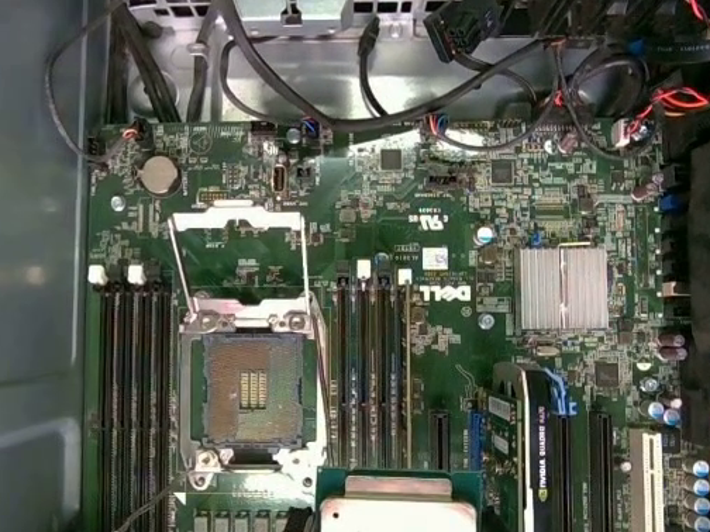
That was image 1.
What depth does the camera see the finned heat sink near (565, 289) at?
28.4 cm.

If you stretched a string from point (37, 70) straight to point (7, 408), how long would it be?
15.2 cm.

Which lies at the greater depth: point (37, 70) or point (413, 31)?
Point (413, 31).

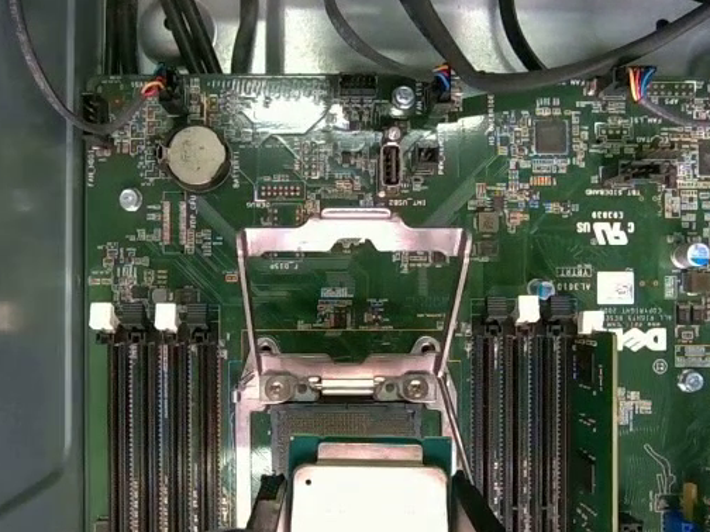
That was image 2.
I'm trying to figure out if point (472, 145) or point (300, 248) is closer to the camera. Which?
Point (300, 248).

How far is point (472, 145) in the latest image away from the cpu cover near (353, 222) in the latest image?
7.7 cm.

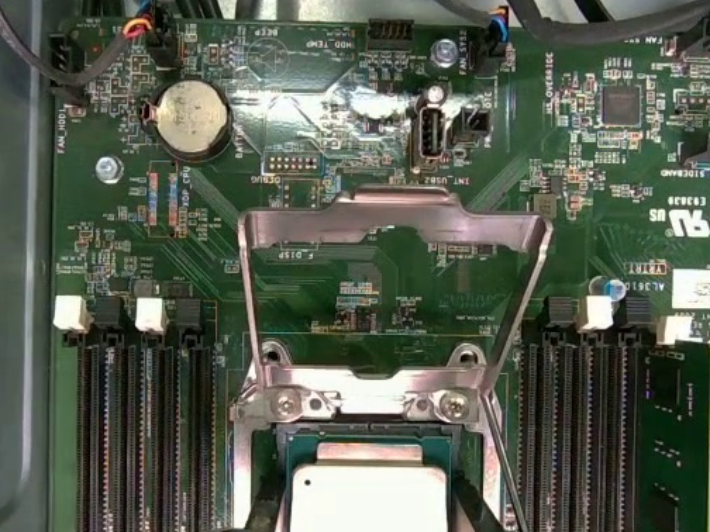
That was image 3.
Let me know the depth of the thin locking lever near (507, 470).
15.4 cm.

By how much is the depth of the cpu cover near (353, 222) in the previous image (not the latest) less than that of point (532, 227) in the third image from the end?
15.5 cm.

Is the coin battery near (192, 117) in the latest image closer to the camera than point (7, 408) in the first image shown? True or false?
True.

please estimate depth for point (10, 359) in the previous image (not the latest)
14.7 cm.

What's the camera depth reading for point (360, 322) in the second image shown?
19.2 cm.

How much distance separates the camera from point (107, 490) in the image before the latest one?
18.2 cm.

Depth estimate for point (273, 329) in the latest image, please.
15.7 cm.

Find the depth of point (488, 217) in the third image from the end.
29.7 cm.

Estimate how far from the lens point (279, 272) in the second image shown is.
19.2 cm.

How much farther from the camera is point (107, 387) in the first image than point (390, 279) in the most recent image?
12.3 cm.

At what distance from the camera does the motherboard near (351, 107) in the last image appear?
16.2 cm.

